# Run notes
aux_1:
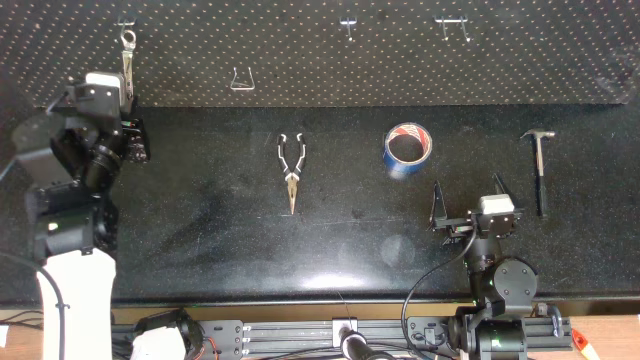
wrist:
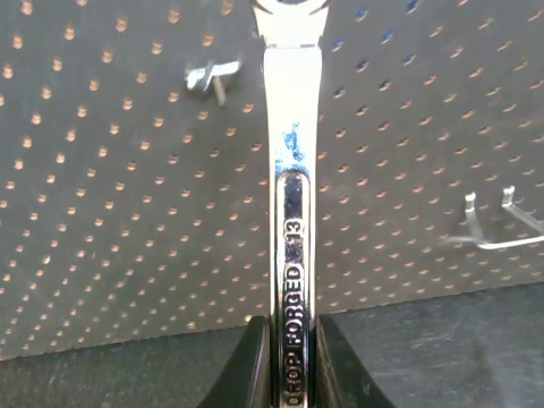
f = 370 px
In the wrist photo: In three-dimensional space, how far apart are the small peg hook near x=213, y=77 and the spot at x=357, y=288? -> 21.4 centimetres
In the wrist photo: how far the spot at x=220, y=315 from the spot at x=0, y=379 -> 21.5 centimetres
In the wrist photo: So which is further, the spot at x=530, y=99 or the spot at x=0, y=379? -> The spot at x=0, y=379
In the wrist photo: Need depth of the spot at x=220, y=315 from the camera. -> 33.3 centimetres
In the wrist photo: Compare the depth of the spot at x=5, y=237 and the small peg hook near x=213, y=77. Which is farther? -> The spot at x=5, y=237
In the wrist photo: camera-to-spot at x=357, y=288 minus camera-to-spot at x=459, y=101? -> 10.7 centimetres
